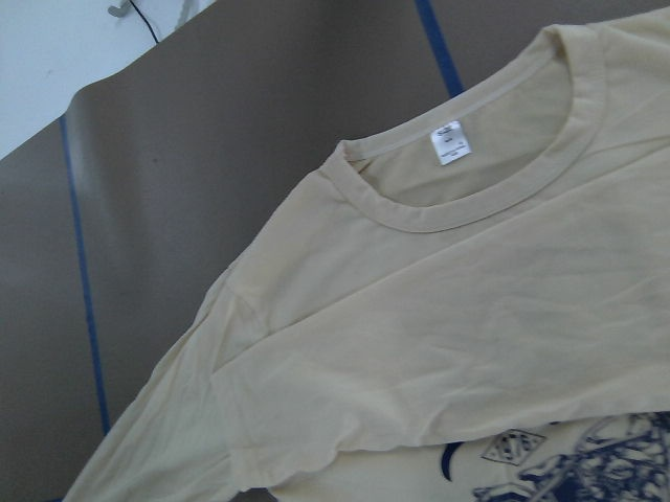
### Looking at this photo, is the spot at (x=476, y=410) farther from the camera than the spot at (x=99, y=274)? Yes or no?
no

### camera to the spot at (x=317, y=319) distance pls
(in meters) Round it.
0.37

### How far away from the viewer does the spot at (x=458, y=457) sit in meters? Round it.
0.31

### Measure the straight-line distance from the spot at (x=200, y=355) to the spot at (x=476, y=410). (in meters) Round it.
0.23

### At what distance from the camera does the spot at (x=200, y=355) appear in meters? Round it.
0.41

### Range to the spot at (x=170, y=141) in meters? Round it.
0.46

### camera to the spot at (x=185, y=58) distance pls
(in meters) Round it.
0.46

